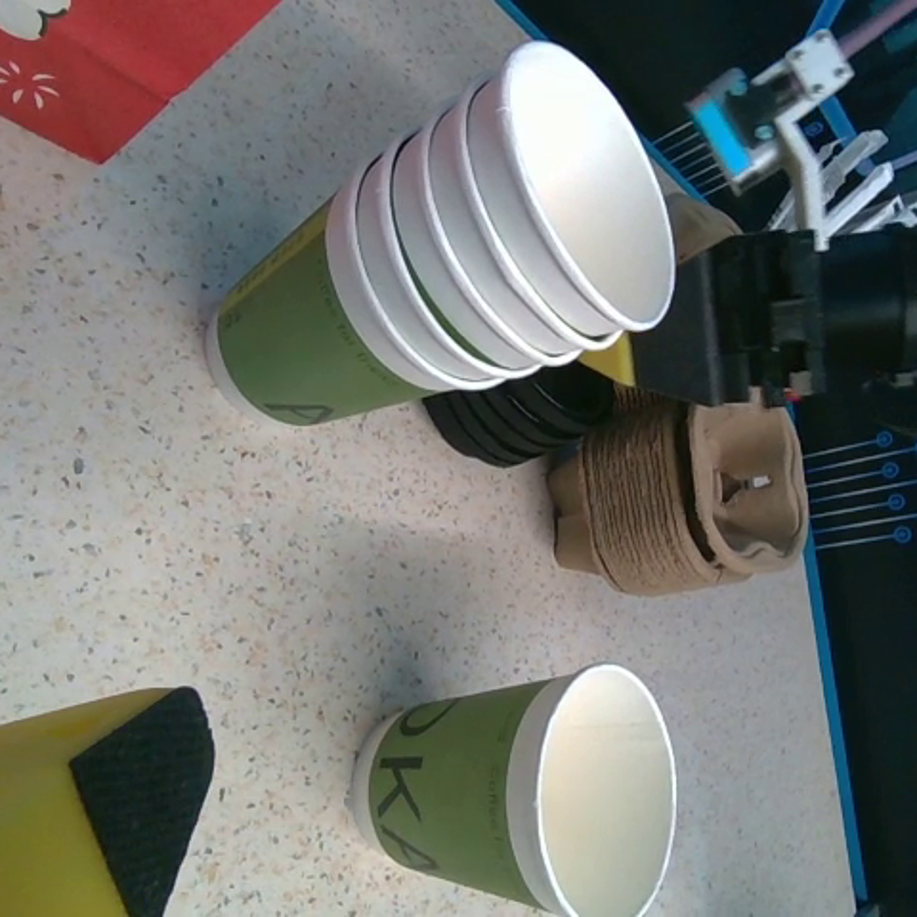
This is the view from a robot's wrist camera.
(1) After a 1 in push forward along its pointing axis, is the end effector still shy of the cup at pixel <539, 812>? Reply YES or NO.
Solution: YES
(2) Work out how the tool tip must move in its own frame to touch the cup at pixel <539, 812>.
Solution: left 0.3 in, down 5.2 in and forward 3.5 in
